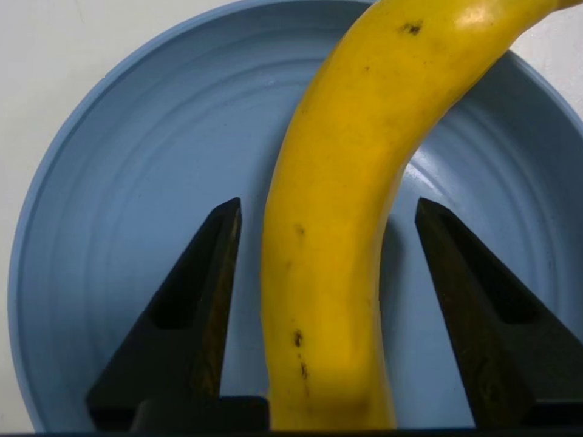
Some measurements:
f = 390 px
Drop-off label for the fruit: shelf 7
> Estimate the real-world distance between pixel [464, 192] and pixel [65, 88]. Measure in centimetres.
16 centimetres.
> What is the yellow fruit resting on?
The yellow fruit is resting on a blue plate.
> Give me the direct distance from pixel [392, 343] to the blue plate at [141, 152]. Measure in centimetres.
12 centimetres.
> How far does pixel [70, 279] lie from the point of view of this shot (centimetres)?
14 centimetres.
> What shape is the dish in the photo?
The dish is round.
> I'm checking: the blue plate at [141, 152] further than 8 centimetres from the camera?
Yes.
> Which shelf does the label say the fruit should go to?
Shelf 7
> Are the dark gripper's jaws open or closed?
The jaws are open, with a wide gap between them.
